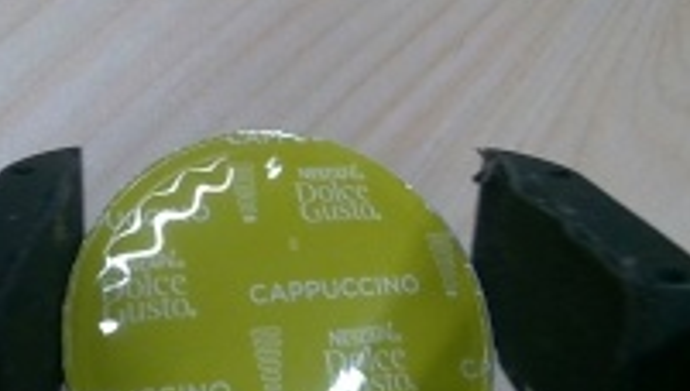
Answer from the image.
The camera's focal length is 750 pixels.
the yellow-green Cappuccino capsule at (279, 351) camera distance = 7.6 centimeters.
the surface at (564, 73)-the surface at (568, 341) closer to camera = The surface at (568, 341).
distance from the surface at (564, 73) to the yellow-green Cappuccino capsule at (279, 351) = 12.0 centimeters.
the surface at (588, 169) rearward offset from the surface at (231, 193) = 8.3 centimeters.
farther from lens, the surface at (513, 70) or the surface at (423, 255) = The surface at (513, 70).
